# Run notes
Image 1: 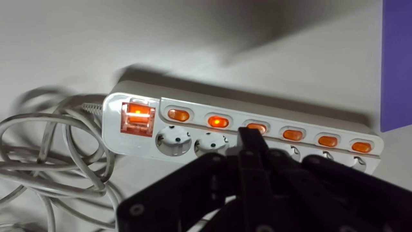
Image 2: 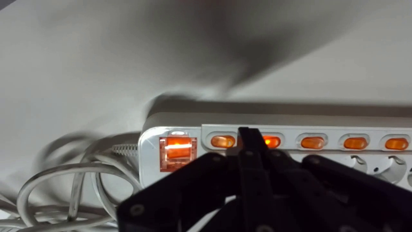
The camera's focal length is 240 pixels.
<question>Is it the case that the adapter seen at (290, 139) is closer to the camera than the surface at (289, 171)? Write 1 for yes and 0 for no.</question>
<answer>0</answer>
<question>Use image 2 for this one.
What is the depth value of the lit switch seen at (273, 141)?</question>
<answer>~217 mm</answer>
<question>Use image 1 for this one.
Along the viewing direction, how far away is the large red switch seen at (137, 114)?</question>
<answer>~241 mm</answer>
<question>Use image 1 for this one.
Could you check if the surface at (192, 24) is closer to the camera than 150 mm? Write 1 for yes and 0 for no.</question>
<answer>0</answer>
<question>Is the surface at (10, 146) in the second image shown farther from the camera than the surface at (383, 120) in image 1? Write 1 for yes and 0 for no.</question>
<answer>0</answer>
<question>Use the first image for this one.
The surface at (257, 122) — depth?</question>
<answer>~251 mm</answer>
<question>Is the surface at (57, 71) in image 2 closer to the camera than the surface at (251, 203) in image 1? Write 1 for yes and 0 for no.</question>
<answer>0</answer>
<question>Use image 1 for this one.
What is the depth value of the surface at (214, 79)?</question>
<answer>~263 mm</answer>
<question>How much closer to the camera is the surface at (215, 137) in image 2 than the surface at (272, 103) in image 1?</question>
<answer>69 mm</answer>
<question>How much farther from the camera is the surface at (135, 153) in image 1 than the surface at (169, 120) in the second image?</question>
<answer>48 mm</answer>
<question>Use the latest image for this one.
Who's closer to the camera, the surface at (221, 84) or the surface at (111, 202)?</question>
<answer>The surface at (221, 84)</answer>
